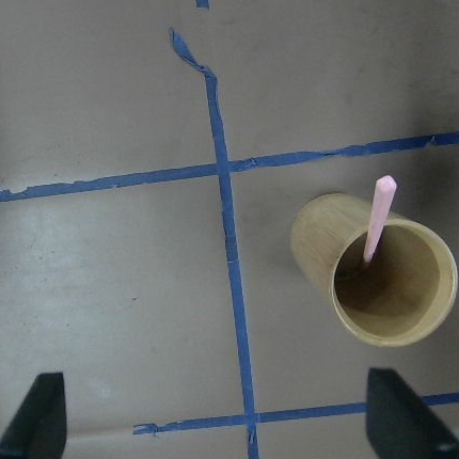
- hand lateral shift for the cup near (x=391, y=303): Right by 14.3 centimetres
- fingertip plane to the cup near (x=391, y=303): 19.6 centimetres
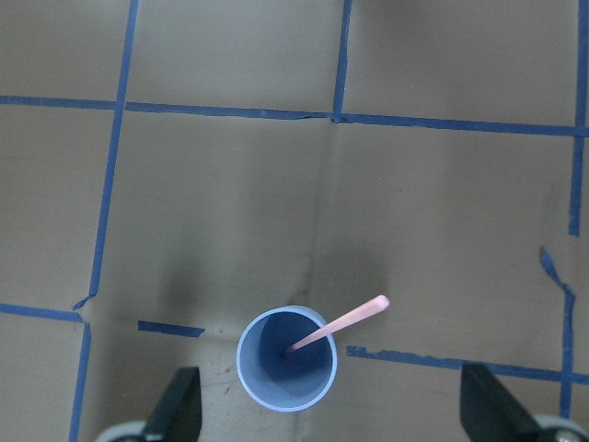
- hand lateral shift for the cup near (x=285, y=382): Left by 2.3 centimetres
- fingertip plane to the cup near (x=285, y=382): 21.7 centimetres
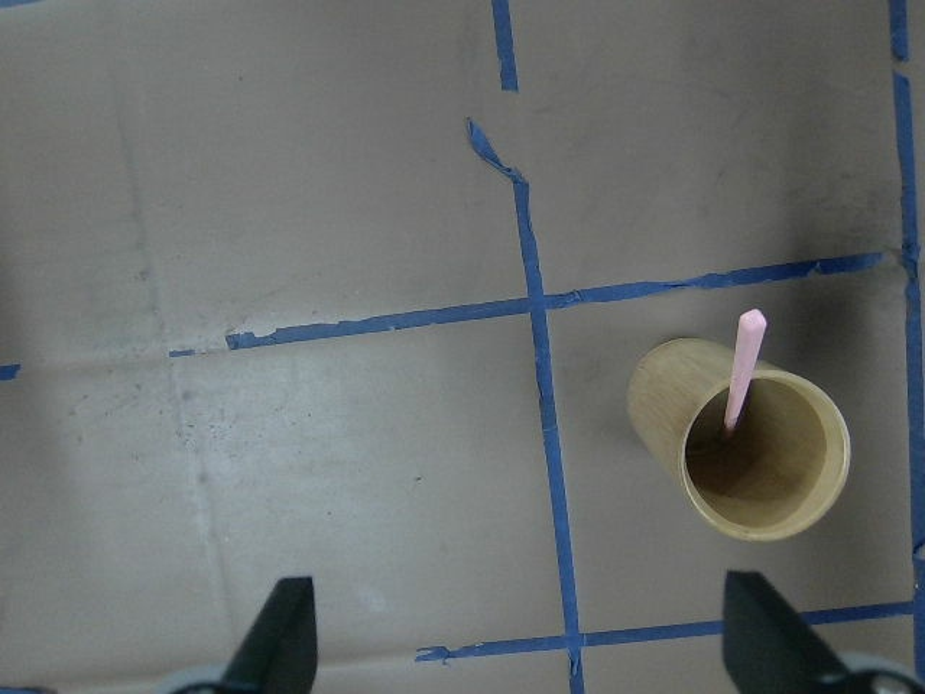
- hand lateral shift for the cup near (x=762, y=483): Right by 14.9 centimetres
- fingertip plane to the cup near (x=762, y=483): 20.1 centimetres
